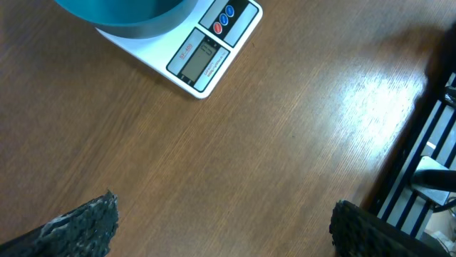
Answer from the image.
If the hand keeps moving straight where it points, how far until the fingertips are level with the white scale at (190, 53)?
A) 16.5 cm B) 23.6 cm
B)
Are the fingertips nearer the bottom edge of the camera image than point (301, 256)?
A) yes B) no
B)
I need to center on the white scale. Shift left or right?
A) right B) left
B)
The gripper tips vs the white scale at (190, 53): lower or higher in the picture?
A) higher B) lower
B)
